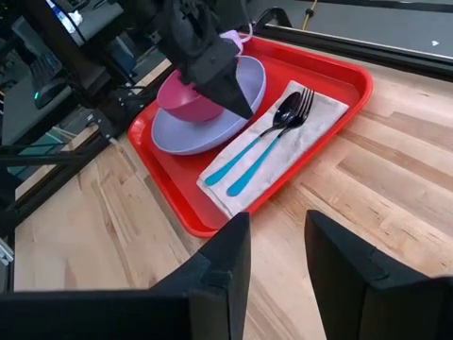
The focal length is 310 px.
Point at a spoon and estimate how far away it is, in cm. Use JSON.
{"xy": [284, 114], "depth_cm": 48.6}
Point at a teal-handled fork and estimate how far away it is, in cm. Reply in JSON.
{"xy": [236, 188], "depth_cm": 44.5}
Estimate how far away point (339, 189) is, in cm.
38.4
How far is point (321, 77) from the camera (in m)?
0.519
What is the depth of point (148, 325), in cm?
3.6
